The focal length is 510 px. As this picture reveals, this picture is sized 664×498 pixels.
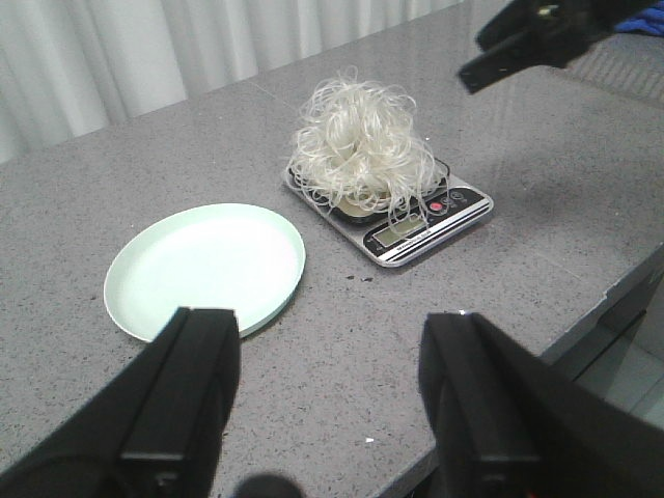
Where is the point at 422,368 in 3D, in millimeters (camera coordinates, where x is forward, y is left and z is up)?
(110, -19, -31)

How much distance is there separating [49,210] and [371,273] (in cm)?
39.0

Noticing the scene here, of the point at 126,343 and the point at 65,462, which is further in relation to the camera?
the point at 126,343

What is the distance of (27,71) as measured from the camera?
683 millimetres

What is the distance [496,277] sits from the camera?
461mm

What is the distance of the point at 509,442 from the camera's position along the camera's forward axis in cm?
7.8

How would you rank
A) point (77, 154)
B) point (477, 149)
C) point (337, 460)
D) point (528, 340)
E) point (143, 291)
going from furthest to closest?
point (77, 154) → point (477, 149) → point (143, 291) → point (528, 340) → point (337, 460)

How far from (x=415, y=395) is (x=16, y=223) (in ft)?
1.59

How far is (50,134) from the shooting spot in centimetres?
73.8

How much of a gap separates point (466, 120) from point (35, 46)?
0.57m

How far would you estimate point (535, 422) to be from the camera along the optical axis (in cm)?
7.9

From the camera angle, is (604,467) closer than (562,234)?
Yes

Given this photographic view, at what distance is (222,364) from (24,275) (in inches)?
19.80

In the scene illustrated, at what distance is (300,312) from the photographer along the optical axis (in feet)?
1.46

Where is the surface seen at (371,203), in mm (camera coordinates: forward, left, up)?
(502, -39, 22)

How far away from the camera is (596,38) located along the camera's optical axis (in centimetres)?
34.2

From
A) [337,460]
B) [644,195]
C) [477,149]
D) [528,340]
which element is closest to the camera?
[337,460]

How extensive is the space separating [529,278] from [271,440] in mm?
262

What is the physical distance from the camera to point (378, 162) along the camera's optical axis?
0.48 meters

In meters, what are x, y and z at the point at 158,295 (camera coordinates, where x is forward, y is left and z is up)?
(0.466, 0.159, -0.063)

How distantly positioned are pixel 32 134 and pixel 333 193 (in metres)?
0.49

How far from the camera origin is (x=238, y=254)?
1.644 feet

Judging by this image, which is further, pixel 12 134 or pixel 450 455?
pixel 12 134
